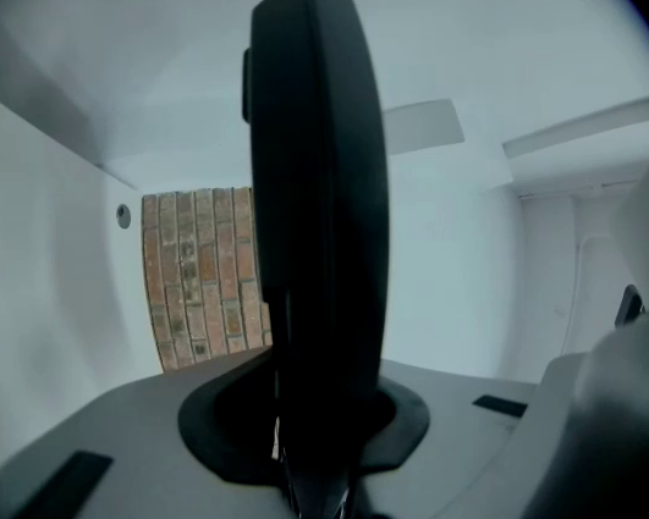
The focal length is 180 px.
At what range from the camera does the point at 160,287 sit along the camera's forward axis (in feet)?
1.67

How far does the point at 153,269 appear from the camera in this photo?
496 millimetres

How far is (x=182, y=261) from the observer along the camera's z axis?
1.777 ft

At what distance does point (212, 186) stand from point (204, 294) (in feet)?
1.30

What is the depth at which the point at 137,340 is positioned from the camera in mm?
392

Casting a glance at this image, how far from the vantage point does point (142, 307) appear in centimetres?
45.0

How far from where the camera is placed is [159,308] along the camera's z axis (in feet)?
1.65

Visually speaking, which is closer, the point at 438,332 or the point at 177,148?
the point at 177,148

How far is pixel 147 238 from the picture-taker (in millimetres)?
485

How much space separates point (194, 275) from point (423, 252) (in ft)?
2.72

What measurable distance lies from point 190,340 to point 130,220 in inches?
18.55

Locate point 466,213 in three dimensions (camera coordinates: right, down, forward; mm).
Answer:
(605, -194, 694)

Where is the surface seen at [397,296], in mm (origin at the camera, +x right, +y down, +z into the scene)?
(262, 130, 645)

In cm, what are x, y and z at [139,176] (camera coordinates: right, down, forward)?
(-55.3, -25.9, 37.8)

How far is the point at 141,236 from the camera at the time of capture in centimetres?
47.3

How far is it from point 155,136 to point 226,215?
1.150ft

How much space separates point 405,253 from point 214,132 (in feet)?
2.22

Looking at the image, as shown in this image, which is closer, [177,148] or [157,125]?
[157,125]

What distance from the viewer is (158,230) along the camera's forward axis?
1.646 ft

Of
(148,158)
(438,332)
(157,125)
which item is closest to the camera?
(157,125)

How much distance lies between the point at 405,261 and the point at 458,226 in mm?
317

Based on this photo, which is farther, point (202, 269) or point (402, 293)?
point (402, 293)

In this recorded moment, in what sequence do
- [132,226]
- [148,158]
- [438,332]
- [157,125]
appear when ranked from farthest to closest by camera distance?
[438,332] → [132,226] → [148,158] → [157,125]
